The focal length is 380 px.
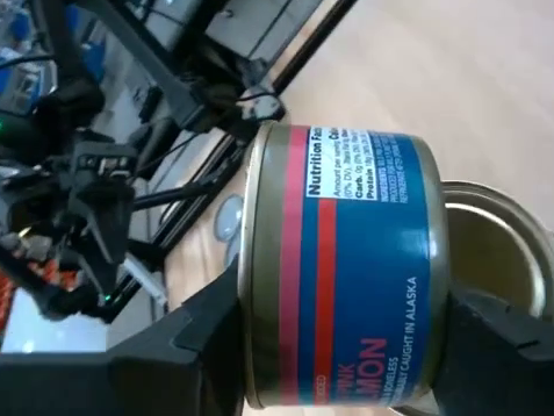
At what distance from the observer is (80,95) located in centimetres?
44.8

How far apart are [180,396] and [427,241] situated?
57 millimetres

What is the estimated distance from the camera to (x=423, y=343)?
8.0 centimetres

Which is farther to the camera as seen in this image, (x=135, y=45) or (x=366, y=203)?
(x=135, y=45)

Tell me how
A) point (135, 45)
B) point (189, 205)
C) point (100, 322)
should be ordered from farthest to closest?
1. point (100, 322)
2. point (189, 205)
3. point (135, 45)

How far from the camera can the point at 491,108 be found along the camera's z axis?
0.736 ft

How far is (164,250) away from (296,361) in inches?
32.20

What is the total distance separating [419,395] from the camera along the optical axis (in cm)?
8.8

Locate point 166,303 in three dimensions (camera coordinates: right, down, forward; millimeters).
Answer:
(-227, 199, 787)

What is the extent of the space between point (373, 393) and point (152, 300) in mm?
823

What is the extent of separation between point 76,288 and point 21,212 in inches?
23.45

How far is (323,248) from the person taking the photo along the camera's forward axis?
80 millimetres

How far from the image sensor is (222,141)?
0.803 m

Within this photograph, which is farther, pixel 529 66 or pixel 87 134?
pixel 87 134

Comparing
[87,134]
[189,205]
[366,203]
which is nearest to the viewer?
[366,203]

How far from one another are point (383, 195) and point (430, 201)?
0.43 inches

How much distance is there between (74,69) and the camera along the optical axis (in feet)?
1.537

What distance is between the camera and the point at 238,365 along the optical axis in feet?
0.289

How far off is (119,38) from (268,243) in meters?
0.638

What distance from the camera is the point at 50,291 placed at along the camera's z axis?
2.765 feet

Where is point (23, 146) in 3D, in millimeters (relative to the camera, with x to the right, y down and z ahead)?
(-264, -64, 404)

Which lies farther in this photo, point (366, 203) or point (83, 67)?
point (83, 67)

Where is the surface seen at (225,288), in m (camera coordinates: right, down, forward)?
(-0.011, 0.018, 0.085)
